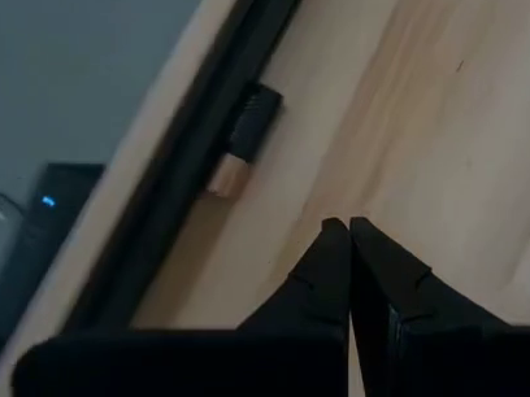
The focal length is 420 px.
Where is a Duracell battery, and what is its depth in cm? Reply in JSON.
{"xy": [255, 120], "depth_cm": 17.3}
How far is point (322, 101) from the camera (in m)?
0.181
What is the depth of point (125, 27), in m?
1.112
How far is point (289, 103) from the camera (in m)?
0.181
